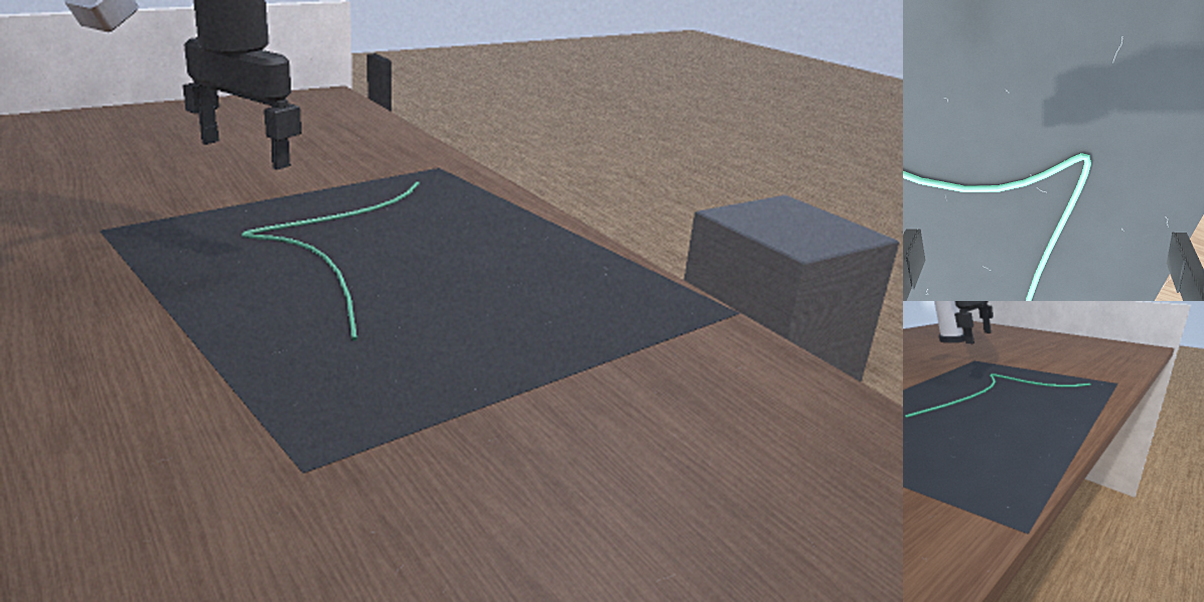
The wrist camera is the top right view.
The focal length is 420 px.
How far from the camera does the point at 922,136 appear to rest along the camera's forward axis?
0.787 ft

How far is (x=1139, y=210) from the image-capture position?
0.267 m

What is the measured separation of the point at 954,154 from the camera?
0.246 meters

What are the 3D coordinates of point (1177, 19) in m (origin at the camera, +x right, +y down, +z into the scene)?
(0.062, -0.065, 0.211)

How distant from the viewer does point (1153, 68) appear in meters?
0.223

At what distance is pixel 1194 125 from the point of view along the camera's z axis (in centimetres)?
23.9

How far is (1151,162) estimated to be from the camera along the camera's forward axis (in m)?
0.250

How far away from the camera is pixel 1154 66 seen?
0.223 metres

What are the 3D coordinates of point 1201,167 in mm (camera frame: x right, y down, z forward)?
(89, 10, 253)

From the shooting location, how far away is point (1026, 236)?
275mm

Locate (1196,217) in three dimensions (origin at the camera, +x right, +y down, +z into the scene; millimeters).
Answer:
(92, 43, 270)

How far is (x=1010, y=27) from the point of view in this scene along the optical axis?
21.2cm
